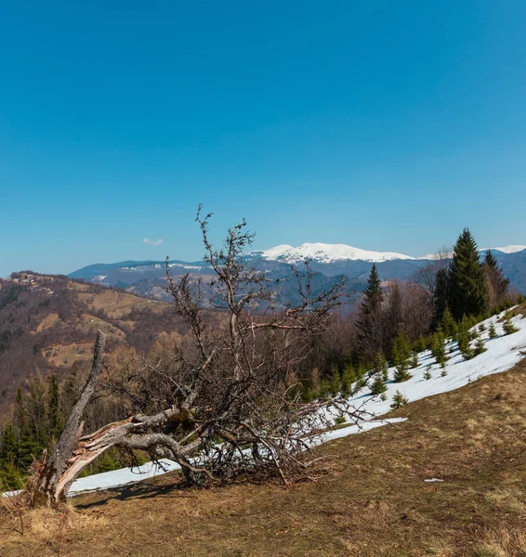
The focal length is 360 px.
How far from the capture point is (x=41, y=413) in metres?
55.3

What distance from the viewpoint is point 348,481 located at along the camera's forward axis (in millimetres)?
6613

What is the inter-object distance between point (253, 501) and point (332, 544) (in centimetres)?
236

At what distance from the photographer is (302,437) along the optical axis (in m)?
7.39

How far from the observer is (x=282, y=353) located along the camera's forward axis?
25.1 ft

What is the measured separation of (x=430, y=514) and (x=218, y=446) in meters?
5.03

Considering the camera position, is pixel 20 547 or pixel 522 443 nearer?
pixel 20 547

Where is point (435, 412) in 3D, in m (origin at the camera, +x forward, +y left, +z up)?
(11.62, -5.55, -4.32)

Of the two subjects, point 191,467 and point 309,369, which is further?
point 309,369

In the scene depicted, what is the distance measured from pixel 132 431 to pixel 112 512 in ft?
4.07

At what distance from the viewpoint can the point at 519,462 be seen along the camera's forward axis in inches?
266

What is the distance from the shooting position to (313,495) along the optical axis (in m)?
6.04

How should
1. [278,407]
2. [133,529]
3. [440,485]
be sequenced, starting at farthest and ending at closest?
[278,407], [440,485], [133,529]

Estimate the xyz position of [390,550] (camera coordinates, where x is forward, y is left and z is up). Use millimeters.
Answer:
(3877, -1372, -2919)

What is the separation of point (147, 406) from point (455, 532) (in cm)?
603

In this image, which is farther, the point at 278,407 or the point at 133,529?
the point at 278,407

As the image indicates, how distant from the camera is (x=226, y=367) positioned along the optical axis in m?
8.12

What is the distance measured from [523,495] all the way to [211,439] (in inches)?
210

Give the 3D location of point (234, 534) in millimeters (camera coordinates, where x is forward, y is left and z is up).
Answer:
(4570, 359, -3240)

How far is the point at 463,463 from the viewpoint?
23.9 ft

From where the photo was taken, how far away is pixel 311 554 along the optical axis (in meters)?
3.82

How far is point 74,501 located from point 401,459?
23.3ft

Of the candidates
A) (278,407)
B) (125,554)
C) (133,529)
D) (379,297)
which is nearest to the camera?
(125,554)
